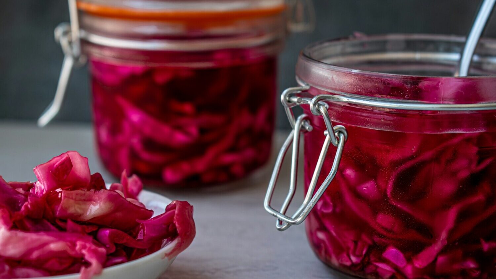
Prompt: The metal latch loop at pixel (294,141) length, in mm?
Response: Roughly 60 mm at its longest.

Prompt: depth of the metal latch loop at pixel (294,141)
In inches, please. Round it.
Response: Somewhere near 15 in.

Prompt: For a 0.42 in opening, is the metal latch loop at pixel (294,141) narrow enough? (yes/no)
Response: no

